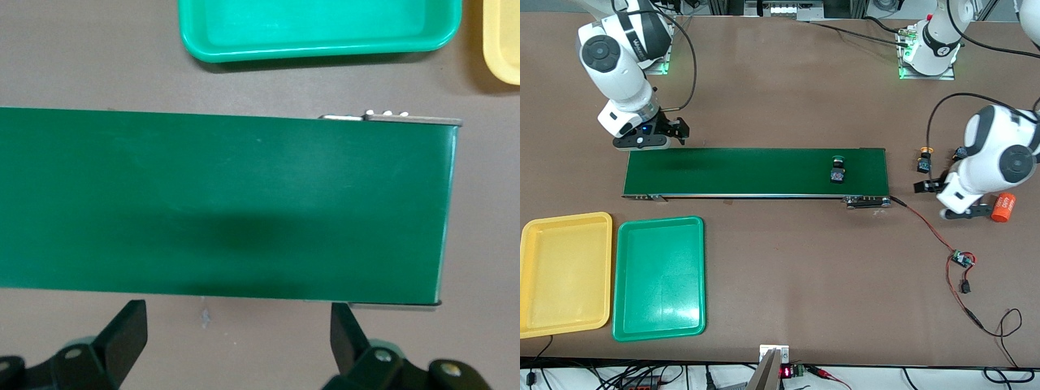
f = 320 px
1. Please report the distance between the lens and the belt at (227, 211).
0.255 m
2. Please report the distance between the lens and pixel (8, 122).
0.248 m
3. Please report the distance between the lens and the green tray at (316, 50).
0.284 m
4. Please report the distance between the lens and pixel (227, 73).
0.310 m
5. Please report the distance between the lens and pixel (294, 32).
0.304 m
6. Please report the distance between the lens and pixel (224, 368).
0.349 m
